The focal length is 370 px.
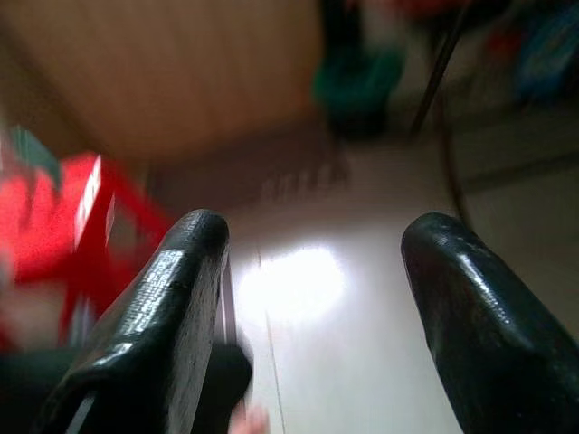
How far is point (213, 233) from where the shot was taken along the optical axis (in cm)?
9.2

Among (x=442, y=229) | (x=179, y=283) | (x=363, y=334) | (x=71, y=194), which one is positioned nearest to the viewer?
(x=179, y=283)

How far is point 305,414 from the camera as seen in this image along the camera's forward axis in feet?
2.572

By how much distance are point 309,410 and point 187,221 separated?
81.1cm

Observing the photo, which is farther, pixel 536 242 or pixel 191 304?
pixel 536 242

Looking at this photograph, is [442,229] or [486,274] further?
[442,229]

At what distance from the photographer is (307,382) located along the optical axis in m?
0.821

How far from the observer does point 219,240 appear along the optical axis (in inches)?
3.70

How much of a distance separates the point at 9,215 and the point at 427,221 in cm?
84.9

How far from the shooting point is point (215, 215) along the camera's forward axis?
0.102m

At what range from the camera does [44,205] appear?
27.90 inches

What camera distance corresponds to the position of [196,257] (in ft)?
0.244

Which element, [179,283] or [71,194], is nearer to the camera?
[179,283]

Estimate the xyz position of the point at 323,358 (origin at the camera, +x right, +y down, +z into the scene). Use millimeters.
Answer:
(69, 328, 846)

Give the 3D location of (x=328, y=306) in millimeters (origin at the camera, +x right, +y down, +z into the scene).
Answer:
(90, 227, 929)

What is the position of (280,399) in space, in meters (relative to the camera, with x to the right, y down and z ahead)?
(-0.030, 0.406, 0.812)

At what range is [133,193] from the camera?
860 mm

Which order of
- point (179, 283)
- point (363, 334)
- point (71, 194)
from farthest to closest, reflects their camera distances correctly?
point (363, 334) → point (71, 194) → point (179, 283)

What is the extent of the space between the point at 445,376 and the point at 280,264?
978 mm

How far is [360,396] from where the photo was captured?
2.569 feet

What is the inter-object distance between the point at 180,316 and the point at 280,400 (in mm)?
845

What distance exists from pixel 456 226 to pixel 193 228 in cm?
6.3
